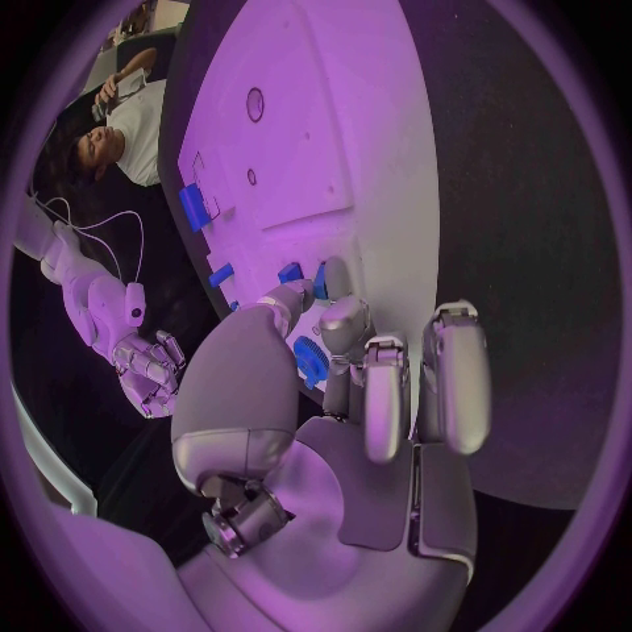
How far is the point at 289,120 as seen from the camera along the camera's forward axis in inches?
3.56

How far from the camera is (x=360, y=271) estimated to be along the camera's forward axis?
129 mm

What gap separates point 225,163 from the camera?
154 millimetres

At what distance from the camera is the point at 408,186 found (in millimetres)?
79

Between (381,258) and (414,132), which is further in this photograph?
(381,258)

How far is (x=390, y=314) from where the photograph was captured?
0.437 feet

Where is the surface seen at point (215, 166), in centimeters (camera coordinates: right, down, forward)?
(-11.9, -14.0, 15.8)

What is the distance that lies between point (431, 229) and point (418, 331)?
64mm

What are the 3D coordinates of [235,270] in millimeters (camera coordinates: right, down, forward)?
(-134, -60, 266)

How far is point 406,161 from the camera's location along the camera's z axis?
0.07 meters

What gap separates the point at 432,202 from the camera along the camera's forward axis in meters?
0.08

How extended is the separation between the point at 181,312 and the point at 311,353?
1185 millimetres

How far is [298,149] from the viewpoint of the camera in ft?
0.33

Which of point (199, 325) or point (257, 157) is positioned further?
point (199, 325)

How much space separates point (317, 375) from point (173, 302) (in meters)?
1.19

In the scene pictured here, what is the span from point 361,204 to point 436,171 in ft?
0.16

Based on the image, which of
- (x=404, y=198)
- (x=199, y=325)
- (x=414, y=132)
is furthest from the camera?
(x=199, y=325)

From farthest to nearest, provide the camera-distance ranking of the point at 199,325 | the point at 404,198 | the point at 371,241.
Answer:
the point at 199,325, the point at 371,241, the point at 404,198

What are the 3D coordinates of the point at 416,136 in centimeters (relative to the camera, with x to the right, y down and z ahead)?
(4.9, -7.1, 6.2)

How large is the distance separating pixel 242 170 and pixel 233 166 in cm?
1.9

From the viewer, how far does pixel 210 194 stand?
0.18m

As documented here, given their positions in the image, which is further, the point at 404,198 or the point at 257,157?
the point at 257,157

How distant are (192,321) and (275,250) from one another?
121.2cm
